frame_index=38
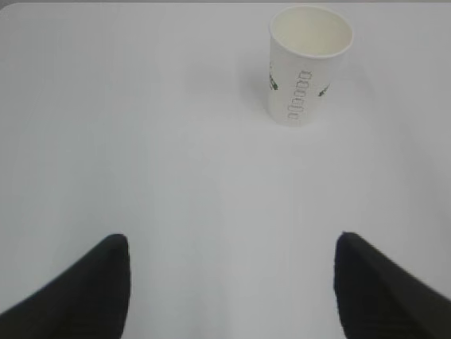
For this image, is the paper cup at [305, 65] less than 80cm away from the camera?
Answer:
yes
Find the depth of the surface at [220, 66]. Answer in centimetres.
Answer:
approx. 53.8cm
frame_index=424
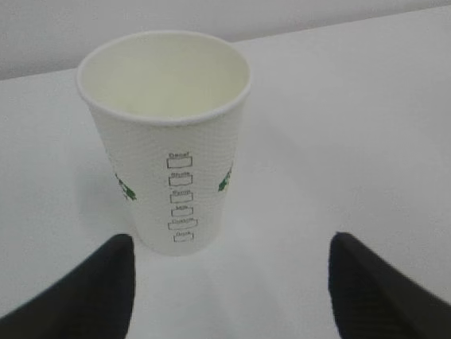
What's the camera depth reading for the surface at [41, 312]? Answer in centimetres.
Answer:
approx. 7.6cm
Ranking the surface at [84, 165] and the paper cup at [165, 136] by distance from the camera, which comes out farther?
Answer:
the surface at [84, 165]
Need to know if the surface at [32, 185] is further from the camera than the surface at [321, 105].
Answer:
no
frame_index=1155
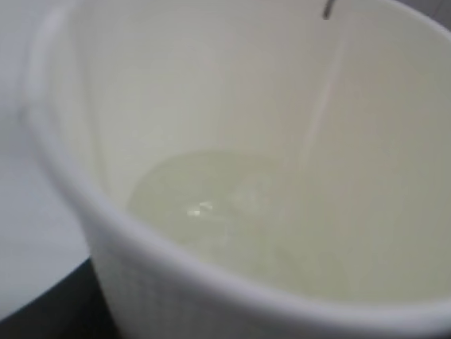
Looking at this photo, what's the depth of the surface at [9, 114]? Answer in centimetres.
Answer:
approx. 31.4cm
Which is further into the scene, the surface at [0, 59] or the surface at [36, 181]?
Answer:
the surface at [0, 59]
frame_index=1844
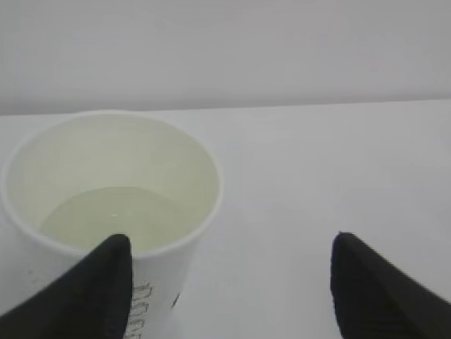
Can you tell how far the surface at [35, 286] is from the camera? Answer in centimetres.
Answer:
approx. 23.9cm
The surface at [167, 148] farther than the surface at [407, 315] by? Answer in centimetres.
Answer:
approx. 11.8cm
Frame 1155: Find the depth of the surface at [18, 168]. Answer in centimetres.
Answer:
approx. 27.5cm
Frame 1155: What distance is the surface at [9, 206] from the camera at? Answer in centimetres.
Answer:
approx. 25.1cm
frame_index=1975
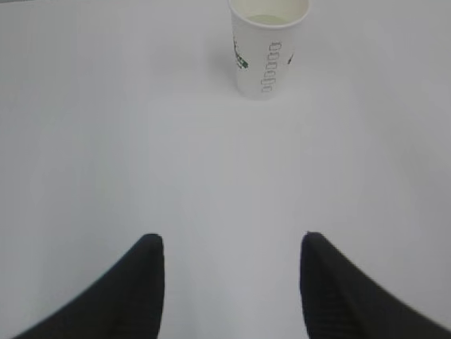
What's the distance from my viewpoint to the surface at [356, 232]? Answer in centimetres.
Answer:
approx. 38.3cm
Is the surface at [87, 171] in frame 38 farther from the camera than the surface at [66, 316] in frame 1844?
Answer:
yes
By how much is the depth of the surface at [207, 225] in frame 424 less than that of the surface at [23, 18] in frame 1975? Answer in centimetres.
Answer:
33.5cm
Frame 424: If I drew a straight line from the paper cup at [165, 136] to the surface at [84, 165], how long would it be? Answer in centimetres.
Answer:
approx. 16.9cm
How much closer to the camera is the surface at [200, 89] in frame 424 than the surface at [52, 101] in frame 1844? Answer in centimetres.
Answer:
15.6cm
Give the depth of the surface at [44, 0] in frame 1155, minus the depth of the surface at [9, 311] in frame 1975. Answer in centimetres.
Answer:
12.6cm
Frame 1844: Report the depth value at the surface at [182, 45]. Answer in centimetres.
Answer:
approx. 40.4cm
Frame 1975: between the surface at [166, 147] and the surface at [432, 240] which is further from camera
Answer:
the surface at [166, 147]
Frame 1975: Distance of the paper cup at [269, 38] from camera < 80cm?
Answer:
yes
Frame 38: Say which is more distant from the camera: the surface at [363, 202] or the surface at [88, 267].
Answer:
the surface at [363, 202]
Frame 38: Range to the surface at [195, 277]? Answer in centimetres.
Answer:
approx. 36.0cm
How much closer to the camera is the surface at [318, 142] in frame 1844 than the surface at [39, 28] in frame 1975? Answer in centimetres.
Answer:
13.4cm
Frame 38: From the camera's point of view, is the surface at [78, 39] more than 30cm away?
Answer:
yes
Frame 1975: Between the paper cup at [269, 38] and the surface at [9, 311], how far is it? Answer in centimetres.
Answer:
approx. 34.4cm
